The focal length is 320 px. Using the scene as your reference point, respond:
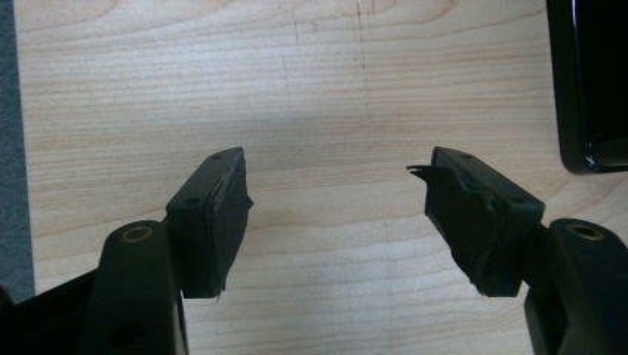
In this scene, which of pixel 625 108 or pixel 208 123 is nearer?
pixel 208 123

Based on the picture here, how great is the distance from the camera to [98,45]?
13.9 cm

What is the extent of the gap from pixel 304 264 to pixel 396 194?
5.7 centimetres

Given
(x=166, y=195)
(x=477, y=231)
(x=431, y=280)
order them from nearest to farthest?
(x=477, y=231) → (x=166, y=195) → (x=431, y=280)

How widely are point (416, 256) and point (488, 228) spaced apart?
0.095 m

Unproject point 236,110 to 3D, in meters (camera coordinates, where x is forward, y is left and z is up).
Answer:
(0.149, 0.035, 0.031)

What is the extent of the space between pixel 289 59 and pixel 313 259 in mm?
97

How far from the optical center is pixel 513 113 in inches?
6.97

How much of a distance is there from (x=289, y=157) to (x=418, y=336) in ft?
0.368

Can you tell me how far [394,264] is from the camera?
0.162 m

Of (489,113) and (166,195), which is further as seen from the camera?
(489,113)

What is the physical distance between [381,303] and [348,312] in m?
0.017

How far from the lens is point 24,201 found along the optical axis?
14.3cm

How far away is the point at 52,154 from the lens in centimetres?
13.4

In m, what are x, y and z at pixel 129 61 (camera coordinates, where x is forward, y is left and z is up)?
(0.141, 0.081, 0.051)

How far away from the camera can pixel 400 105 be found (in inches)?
6.47

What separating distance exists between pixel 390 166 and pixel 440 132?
0.111 feet

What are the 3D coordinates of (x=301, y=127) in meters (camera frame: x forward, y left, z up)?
(0.155, 0.005, 0.024)

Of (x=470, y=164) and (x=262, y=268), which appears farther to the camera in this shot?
(x=262, y=268)

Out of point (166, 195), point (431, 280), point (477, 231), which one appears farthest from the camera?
point (431, 280)

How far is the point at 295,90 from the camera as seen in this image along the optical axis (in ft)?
0.506

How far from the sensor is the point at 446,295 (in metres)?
0.166

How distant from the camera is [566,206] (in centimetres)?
18.2
